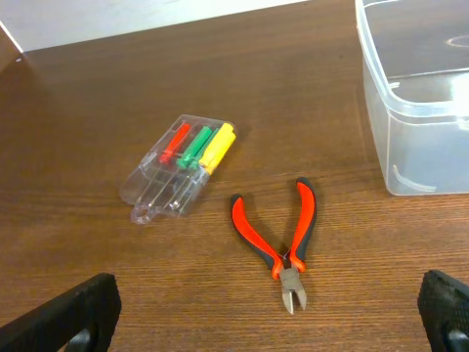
Give the straight-line distance between the pliers at pixel x=301, y=236 and the tool tip.
approximately 5.6 inches
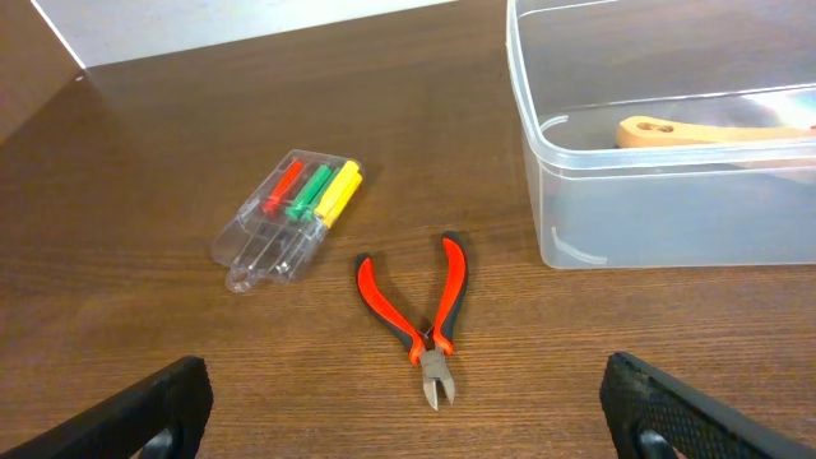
Give the straight-line distance between the wooden utensil at pixel x=714, y=131 and the tool tip.
approximately 11.3 inches
